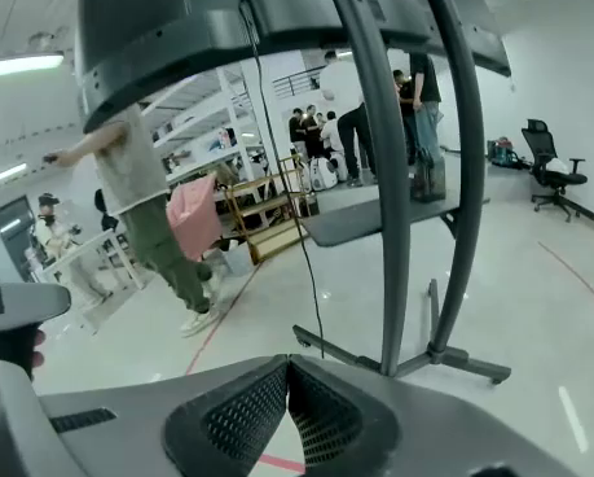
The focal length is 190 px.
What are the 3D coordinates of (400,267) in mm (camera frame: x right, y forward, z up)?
(193, 339, -51)

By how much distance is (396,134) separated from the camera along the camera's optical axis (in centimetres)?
25.4

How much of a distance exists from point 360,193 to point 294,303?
64.59 inches

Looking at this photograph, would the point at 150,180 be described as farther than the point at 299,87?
No

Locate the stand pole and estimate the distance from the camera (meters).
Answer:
(394, 180), 0.283 meters

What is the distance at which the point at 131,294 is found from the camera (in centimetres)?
177.8

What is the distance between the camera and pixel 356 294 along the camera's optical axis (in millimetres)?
1080

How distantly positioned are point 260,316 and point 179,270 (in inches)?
20.90

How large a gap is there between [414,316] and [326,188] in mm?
1983

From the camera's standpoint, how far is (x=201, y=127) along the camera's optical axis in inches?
78.77

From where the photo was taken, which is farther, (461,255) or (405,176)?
(461,255)

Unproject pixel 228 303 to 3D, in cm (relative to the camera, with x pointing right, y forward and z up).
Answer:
(-48.0, 127.4, -45.3)

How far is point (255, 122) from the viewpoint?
1996 millimetres

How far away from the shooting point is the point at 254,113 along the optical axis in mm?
1955

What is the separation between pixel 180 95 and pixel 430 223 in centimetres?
289.2

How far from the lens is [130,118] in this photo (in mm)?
605

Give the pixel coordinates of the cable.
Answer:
(312, 279)

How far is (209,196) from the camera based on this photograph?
1581 mm

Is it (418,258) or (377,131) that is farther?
(418,258)
